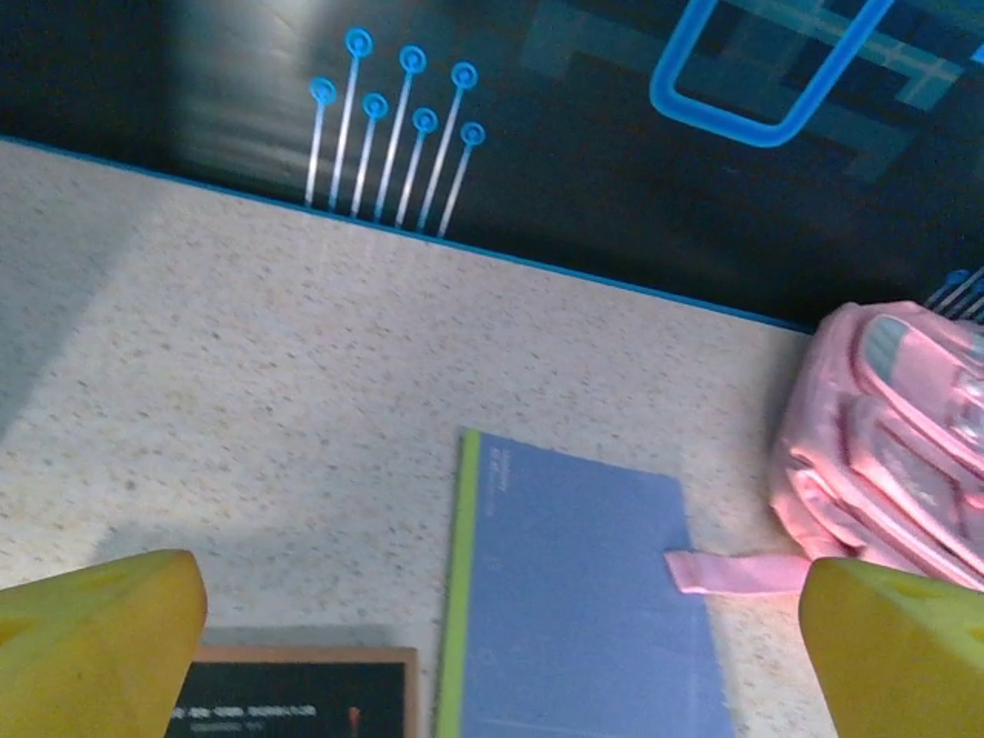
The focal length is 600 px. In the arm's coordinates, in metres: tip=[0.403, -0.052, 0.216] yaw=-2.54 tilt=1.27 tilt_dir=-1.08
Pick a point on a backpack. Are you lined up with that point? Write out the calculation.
Backpack: pixel (877, 465)
Going straight down, the gripper lands: below the image
Offset right in the image ≈ 0.293 m
Offset up in the image ≈ 0.180 m
Image right, in the arm's axes = (cos(yaw), sin(yaw)) = (cos(-2.54), sin(-2.54)) = (-0.824, -0.566)
Image up, in the arm's axes = (-sin(yaw), cos(yaw)) = (0.566, -0.824)
Move = offset right · image right + offset up · image up = 0.293 · (-0.824, -0.566) + 0.180 · (0.566, -0.824) = (-0.140, -0.314) m
Target = tip + move = (0.403, -0.052) + (-0.140, -0.314) = (0.263, -0.366) m
Distance to move = √((-0.140)² + (-0.314)²) = 0.344 m
Lined up (within 0.02 m)? 0.344 ≥ 0.02, so no
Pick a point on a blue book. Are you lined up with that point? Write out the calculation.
Blue book: pixel (575, 638)
Going straight down, the gripper lands: below the image
Offset right in the image ≈ 0.112 m
Offset up in the image ≈ 0.076 m
Image right, in the arm's axes = (cos(yaw), sin(yaw)) = (cos(-2.54), sin(-2.54)) = (-0.824, -0.566)
Image up, in the arm's axes = (-sin(yaw), cos(yaw)) = (0.566, -0.824)
Move = offset right · image right + offset up · image up = 0.112 · (-0.824, -0.566) + 0.076 · (0.566, -0.824) = (-0.049, -0.126) m
Target = tip + move = (0.403, -0.052) + (-0.049, -0.126) = (0.354, -0.178) m
Distance to move = √((-0.049)² + (-0.126)²) = 0.135 m
Lined up (within 0.02 m)? 0.135 ≥ 0.02, so no
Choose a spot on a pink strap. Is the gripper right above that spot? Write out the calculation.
Pink strap: pixel (698, 572)
Going straight down, the gripper lands: below the image
Offset right in the image ≈ 0.193 m
Offset up in the image ≈ 0.122 m
Image right, in the arm's axes = (cos(yaw), sin(yaw)) = (cos(-2.54), sin(-2.54)) = (-0.824, -0.566)
Image up, in the arm's axes = (-sin(yaw), cos(yaw)) = (0.566, -0.824)
Move = offset right · image right + offset up · image up = 0.193 · (-0.824, -0.566) + 0.122 · (0.566, -0.824) = (-0.090, -0.210) m
Target = tip + move = (0.403, -0.052) + (-0.090, -0.210) = (0.313, -0.262) m
Distance to move = √((-0.090)² + (-0.210)²) = 0.228 m
Lined up (within 0.02 m)? 0.228 ≥ 0.02, so no
